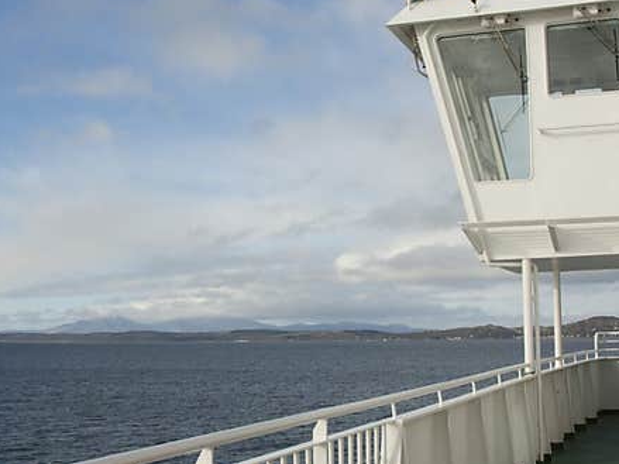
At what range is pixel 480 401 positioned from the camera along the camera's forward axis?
298 inches

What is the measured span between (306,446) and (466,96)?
786 cm

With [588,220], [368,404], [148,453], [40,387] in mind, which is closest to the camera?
[148,453]

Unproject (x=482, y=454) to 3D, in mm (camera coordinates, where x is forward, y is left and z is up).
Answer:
(7350, -1319, -1696)

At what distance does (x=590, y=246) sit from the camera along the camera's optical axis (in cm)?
1114

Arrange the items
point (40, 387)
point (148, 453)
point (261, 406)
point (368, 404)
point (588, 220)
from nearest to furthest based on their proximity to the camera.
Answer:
1. point (148, 453)
2. point (368, 404)
3. point (588, 220)
4. point (261, 406)
5. point (40, 387)

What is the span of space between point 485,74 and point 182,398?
152 ft

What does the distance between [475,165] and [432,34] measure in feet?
5.31

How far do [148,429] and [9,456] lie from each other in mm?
8703

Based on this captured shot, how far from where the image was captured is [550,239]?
1115 centimetres

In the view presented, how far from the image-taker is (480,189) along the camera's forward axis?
11511mm

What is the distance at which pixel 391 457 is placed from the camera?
17.7ft

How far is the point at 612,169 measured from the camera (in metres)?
11.0

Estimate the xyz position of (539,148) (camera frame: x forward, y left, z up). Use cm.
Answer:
(1132, -266, 96)

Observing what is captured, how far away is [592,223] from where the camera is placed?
435 inches

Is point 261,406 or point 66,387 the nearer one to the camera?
point 261,406

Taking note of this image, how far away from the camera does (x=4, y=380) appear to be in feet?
245

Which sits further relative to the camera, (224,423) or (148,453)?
(224,423)

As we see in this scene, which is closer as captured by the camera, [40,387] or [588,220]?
[588,220]

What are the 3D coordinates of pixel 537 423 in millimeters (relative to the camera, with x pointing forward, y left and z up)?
(9849, -2324, -1953)

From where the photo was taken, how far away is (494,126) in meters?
11.9

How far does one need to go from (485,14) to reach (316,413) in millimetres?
7814

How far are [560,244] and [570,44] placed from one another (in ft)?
7.64
